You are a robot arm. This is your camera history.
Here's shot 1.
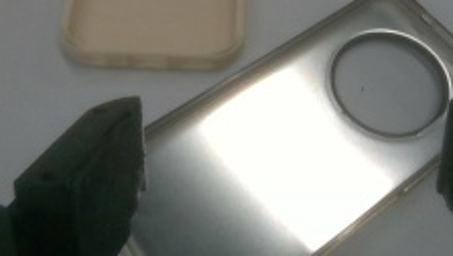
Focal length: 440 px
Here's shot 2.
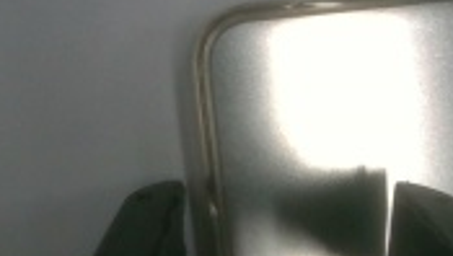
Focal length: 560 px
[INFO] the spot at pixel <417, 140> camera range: 110 millimetres
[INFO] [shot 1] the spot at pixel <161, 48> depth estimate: 201 millimetres
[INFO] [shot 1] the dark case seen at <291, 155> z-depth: 181 millimetres
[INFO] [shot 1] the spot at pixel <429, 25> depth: 208 millimetres
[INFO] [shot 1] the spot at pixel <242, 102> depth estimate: 190 millimetres
